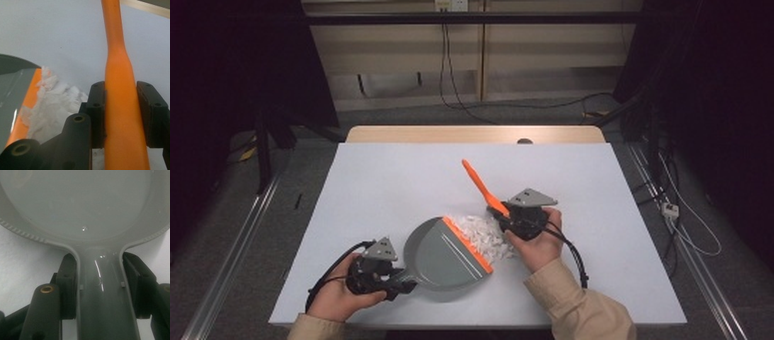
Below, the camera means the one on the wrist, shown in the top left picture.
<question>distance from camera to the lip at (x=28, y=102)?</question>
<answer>Approximately 0.179 m.</answer>
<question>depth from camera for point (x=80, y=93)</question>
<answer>Somewhere near 0.183 m.</answer>
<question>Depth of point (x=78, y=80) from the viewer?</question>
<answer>It's 0.200 m away.</answer>
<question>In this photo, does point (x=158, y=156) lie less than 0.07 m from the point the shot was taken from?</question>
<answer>Nope</answer>
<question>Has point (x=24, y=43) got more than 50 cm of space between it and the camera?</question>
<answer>Nope</answer>
